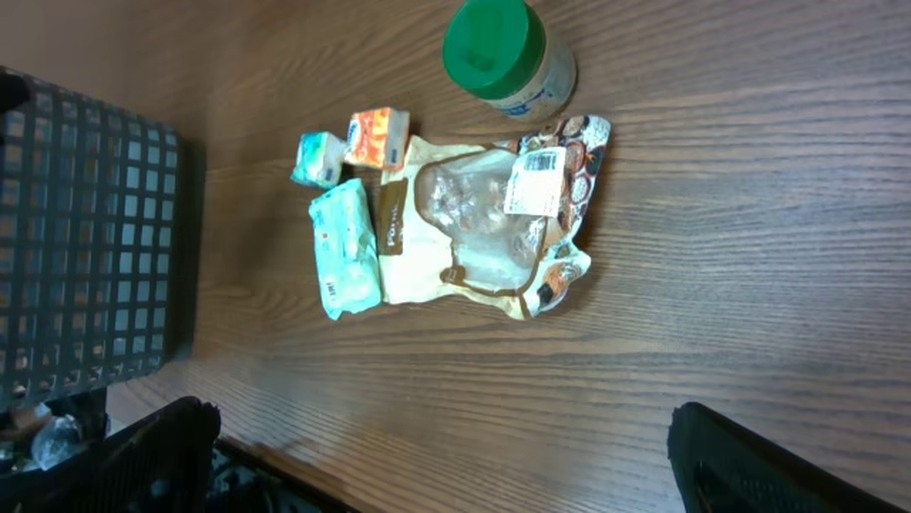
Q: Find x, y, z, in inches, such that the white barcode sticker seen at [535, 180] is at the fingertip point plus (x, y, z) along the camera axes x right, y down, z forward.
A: (2.4, -3.4, 9.1)
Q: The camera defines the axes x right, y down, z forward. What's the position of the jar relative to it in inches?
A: (1.4, -4.8, 11.2)
